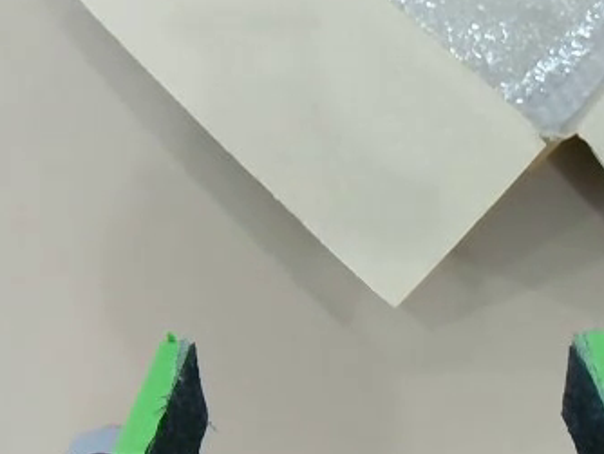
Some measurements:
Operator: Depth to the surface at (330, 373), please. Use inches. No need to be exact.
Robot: about 16 inches
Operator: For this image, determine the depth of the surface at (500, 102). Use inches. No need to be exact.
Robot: about 12 inches
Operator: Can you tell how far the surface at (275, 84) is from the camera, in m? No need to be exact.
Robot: about 0.35 meters
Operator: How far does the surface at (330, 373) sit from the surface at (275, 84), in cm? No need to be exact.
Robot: about 18 centimeters
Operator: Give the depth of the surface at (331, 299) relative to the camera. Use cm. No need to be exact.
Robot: about 40 centimeters
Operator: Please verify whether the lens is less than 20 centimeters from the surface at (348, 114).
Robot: no
